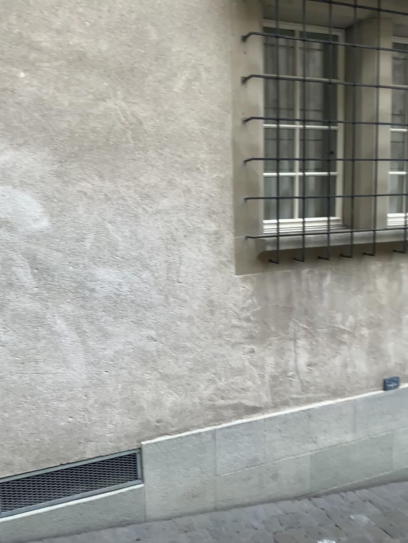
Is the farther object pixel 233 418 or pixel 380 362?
pixel 380 362

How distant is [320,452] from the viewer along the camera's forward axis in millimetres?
2666

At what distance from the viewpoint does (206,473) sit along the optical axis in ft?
7.84

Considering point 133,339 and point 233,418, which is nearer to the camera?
point 133,339

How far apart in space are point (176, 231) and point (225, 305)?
1.54 ft

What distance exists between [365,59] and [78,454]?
8.33 ft

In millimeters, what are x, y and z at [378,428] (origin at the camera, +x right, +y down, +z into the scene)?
(1045, 974, 2695)

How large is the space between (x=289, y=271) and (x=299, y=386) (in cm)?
68

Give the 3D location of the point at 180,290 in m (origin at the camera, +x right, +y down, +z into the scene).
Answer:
(-0.11, 0.12, 2.23)

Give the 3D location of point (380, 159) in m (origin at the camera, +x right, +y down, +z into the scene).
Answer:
(1.00, -0.60, 2.54)

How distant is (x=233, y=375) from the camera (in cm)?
240

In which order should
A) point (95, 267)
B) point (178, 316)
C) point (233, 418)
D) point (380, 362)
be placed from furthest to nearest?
point (380, 362) > point (233, 418) > point (178, 316) > point (95, 267)

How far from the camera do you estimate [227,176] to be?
224 cm

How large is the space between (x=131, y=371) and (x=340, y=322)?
1.22m

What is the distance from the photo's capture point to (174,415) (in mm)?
2312

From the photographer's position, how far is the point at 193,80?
213 centimetres

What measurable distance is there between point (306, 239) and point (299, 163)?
17.9 inches

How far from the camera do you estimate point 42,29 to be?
1.86 meters

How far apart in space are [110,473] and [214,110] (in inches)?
72.9

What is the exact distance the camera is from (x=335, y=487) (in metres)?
2.74

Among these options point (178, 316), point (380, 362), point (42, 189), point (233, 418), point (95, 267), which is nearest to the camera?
point (42, 189)

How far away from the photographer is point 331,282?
2541mm

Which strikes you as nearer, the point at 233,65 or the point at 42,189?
the point at 42,189
